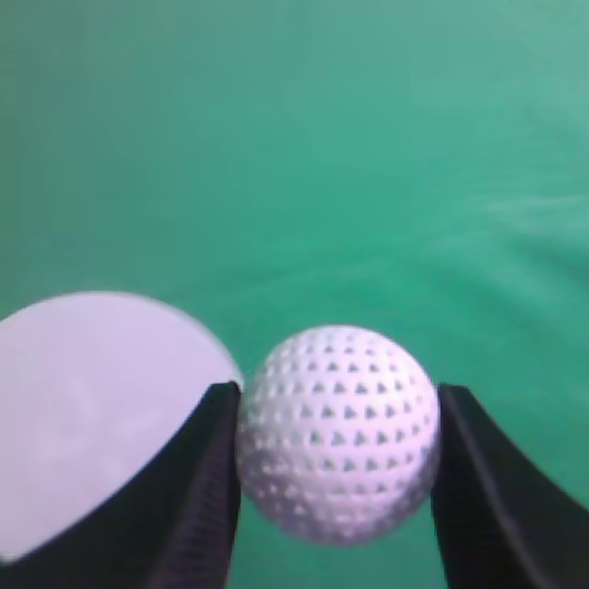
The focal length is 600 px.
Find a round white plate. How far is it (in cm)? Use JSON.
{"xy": [54, 417], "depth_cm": 24.5}
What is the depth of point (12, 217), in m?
0.255
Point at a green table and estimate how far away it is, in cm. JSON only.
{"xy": [430, 184], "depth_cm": 26.8}
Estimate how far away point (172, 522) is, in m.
0.072
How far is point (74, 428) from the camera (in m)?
0.246
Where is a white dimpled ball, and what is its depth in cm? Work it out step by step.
Location: (338, 433)
Endpoints: (335, 544), (342, 326)
Apparent size = √((342 − 335)² + (544 − 326)²) = 218 px
Real size ≈ 3.7 cm
Distance = focal length × real size / apparent size = 600 × 3.7 / 218 = 10.2 cm
